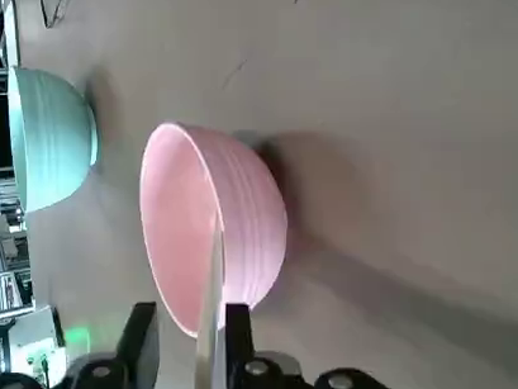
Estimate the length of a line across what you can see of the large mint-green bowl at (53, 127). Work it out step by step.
Physical size ≈ 16.5 cm
Edge pixels: (46, 72), (60, 200)
Size in the image = √((60 − 46)² + (200 − 72)²) = 129 px
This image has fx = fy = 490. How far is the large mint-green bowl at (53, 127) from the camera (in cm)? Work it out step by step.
Depth = focal length × physical size / size in the image = 490 × 16.5 / 129 = 62.7 cm
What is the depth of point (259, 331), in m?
0.32
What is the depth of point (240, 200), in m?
0.23
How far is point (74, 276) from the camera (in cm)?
95.4
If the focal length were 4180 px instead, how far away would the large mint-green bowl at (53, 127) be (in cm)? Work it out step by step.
Depth = focal length × physical size / size in the image = 4180 × 16.5 / 129 = 534.7 cm
